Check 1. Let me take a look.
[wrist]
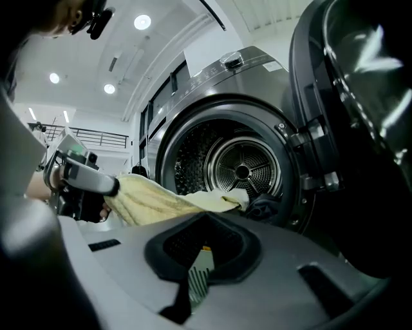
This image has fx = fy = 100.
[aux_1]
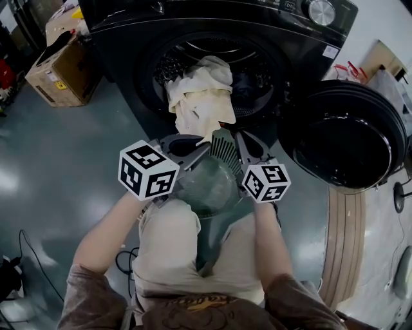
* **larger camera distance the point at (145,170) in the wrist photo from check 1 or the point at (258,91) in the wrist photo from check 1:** point at (145,170) in the wrist photo from check 1
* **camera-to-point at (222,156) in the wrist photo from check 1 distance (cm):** 73.2
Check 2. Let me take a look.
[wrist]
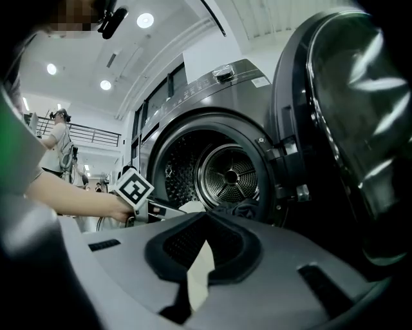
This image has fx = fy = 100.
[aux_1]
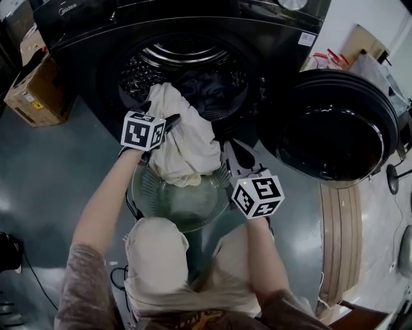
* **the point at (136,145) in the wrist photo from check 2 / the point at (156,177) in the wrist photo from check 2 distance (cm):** 421.3
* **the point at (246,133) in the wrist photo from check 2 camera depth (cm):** 20.5
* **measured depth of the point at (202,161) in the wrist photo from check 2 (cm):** 77.8
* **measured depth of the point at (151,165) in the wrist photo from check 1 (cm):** 39.3
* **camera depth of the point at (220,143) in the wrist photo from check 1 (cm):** 71.2
